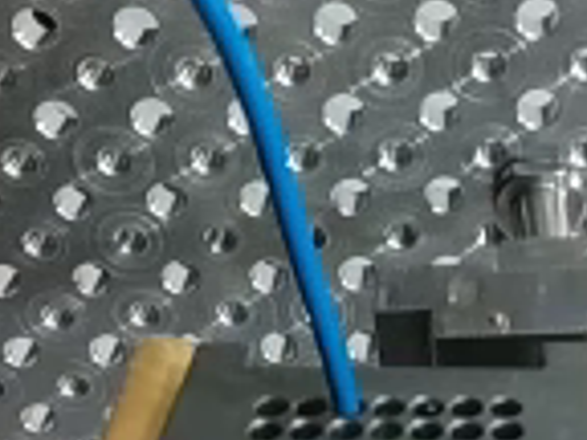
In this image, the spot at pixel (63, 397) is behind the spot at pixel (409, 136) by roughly 4.9 cm.
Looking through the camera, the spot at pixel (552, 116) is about 24.7 cm away.
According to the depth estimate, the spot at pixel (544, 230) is 25.1 cm from the camera.
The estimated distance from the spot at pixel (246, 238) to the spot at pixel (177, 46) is 4.6 cm.
